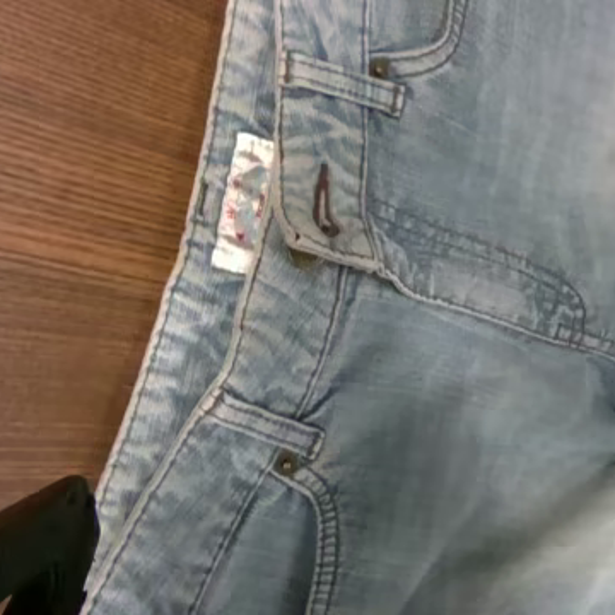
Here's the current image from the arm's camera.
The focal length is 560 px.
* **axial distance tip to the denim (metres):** 0.231
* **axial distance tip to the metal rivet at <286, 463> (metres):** 0.112
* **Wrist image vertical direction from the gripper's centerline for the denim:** up
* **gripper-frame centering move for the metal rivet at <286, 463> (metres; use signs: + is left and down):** 0.034, 0.091
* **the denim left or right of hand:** right
